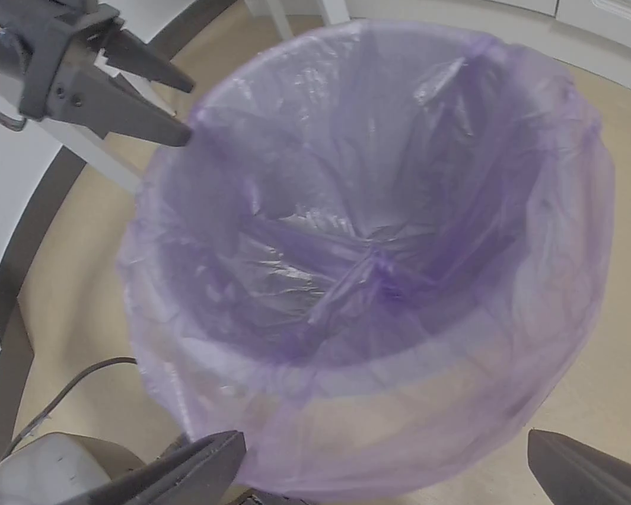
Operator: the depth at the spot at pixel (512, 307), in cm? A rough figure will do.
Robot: Approximately 9 centimeters.
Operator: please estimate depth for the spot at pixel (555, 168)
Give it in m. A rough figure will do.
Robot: That's 0.10 meters.
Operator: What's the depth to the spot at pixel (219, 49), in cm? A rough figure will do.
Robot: Somewhere near 79 centimeters.
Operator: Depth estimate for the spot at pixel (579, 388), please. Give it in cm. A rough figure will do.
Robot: Somewhere near 23 centimeters.
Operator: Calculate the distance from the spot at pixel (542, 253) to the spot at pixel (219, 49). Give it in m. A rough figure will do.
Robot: About 0.97 meters, straight-line.
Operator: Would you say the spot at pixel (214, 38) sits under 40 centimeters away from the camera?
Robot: no
